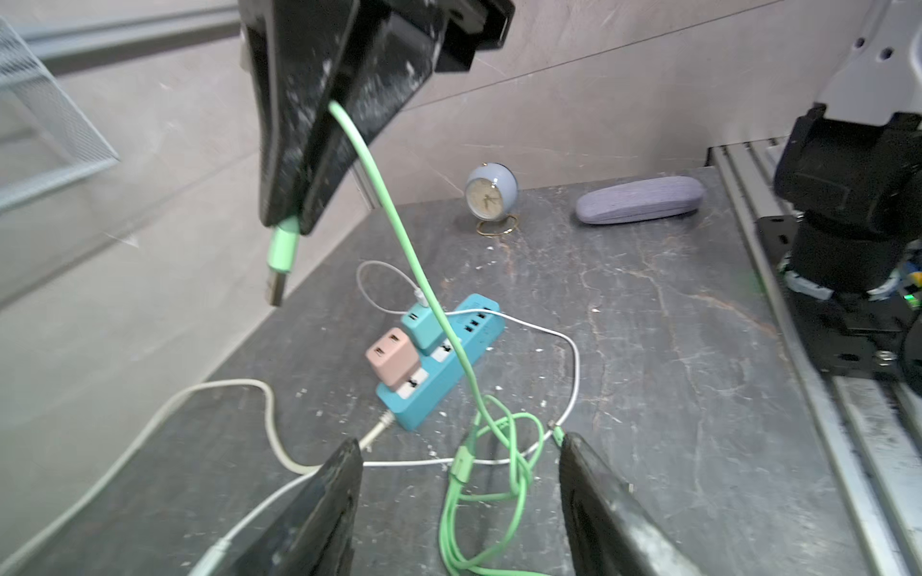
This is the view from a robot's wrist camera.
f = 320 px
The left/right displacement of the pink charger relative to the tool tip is 2.6 inches to the left.
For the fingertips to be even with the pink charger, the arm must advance 7.1 inches.
